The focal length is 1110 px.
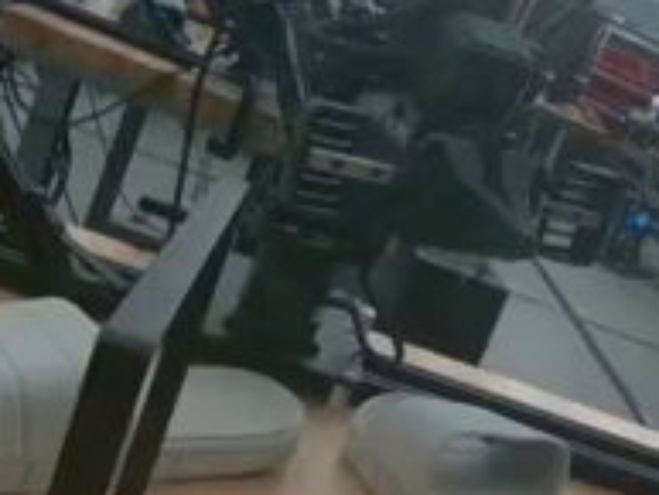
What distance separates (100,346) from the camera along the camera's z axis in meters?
0.224

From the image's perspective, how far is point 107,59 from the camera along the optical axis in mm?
1926

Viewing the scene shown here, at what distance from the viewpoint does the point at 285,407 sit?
0.628 meters

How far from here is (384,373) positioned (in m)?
0.776

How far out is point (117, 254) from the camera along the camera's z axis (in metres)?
0.838

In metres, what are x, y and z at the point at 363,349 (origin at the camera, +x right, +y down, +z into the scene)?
(0.026, 0.069, 0.764)

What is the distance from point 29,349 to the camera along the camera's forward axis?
1.710 ft

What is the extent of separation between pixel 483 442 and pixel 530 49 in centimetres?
21.9

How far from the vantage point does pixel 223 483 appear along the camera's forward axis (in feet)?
1.903

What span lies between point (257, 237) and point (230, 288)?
4.8 centimetres

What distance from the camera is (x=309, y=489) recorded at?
23.67 inches

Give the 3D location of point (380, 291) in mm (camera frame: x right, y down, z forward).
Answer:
(37, 30, 754)

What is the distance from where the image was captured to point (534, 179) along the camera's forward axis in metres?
0.574

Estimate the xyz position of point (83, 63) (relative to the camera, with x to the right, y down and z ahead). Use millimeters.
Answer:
(-369, -289, 1935)
